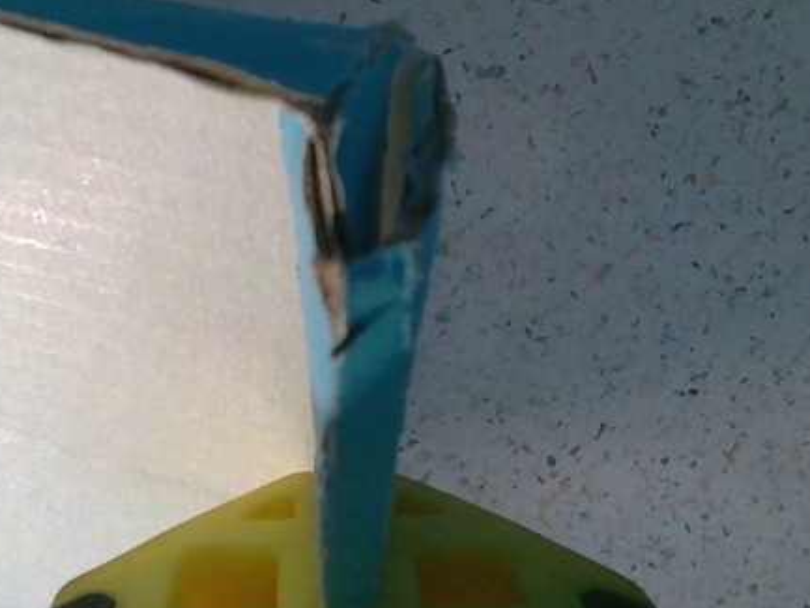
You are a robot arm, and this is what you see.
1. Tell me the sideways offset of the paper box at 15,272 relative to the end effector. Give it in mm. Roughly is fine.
left: 70
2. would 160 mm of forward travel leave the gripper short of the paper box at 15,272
No
